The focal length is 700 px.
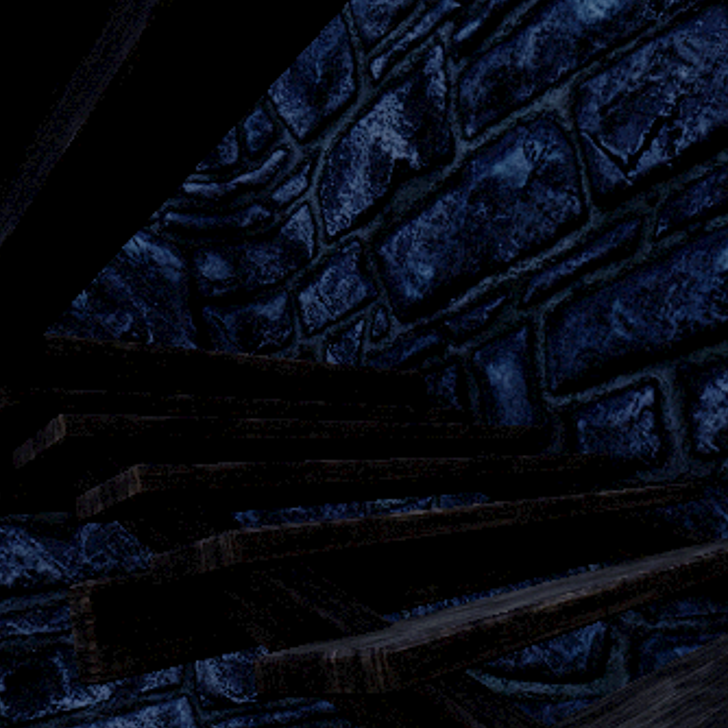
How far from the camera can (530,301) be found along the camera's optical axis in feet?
10.5

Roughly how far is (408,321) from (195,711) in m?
2.49

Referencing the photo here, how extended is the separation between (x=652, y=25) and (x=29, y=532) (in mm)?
3666

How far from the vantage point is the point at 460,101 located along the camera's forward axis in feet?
12.0

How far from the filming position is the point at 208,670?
13.1ft

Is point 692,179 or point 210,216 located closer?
point 692,179

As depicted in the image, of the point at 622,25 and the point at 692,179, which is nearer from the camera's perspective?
the point at 692,179

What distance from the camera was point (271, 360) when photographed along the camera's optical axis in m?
2.99

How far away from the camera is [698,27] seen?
2.71m

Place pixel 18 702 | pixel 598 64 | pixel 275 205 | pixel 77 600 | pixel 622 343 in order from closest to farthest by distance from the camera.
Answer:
pixel 77 600, pixel 622 343, pixel 598 64, pixel 18 702, pixel 275 205

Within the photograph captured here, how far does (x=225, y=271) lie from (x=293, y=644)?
3.92 meters

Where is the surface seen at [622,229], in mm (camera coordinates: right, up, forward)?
(1066, 539, 2872)

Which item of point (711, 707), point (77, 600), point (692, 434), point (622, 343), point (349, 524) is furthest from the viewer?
point (622, 343)

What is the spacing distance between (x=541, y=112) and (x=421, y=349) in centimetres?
124

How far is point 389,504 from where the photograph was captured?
3851 mm

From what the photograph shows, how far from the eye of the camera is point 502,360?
331 cm

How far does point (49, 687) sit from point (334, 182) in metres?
3.12

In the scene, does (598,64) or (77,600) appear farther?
(598,64)

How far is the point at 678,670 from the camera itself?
1.17 metres

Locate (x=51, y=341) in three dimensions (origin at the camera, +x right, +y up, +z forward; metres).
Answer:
(-0.98, 0.04, 2.48)

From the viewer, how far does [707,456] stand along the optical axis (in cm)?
248

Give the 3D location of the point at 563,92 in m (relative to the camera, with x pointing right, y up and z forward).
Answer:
(0.88, 1.14, 3.17)

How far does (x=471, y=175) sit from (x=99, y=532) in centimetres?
270
